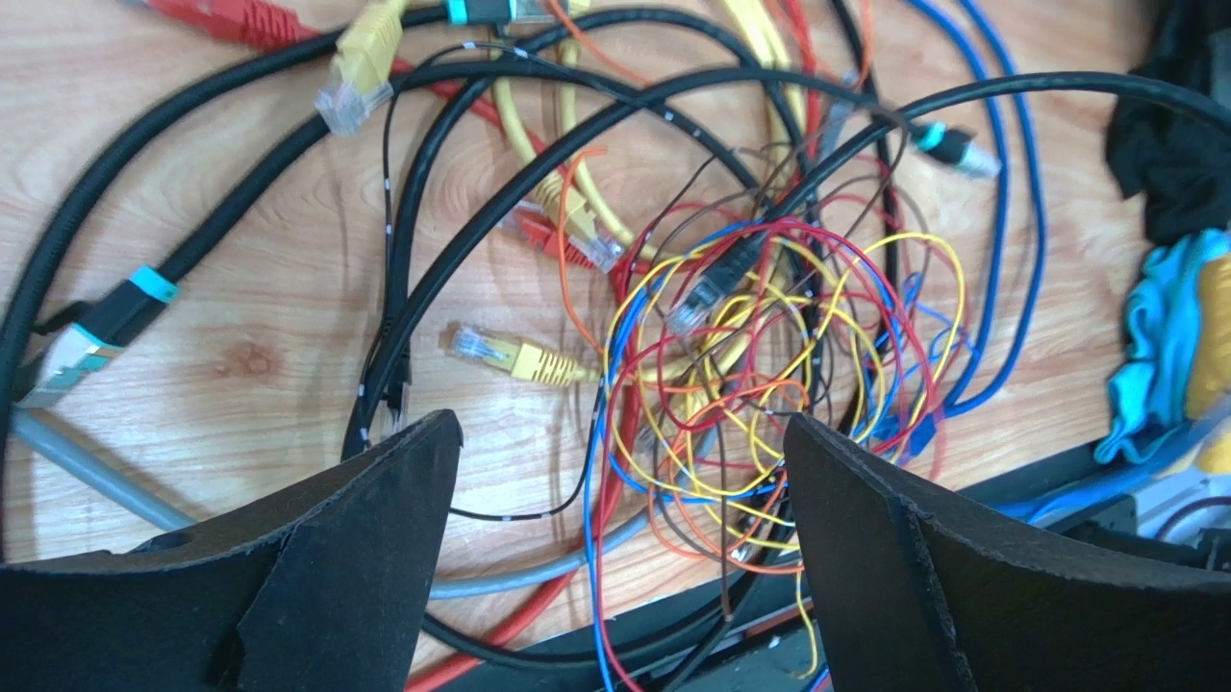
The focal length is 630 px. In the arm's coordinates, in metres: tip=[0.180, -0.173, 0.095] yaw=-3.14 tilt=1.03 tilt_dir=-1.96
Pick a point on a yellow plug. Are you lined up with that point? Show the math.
Yellow plug: pixel (536, 363)
Going straight down, the gripper lands at: (491, 411)
Error right in the image ≈ 0.011 m
Error up in the image ≈ 0.017 m
Image right, in the arm's axes = (cos(yaw), sin(yaw)) = (cos(-3.14), sin(-3.14)) = (-1.000, -0.002)
Image up, in the arm's axes = (-sin(yaw), cos(yaw)) = (0.002, -1.000)
Move = error right · image right + error up · image up = 0.011 · (-1.000, -0.002) + 0.017 · (0.002, -1.000) = (-0.011, -0.017) m
Goal = tip + move = (0.180, -0.173) + (-0.011, -0.017) = (0.169, -0.190) m
Distance to move = √((-0.011)² + (-0.017)²) = 0.02025 m
Lined up (within 0.02 m)? 0.02025 ≥ 0.02, so no
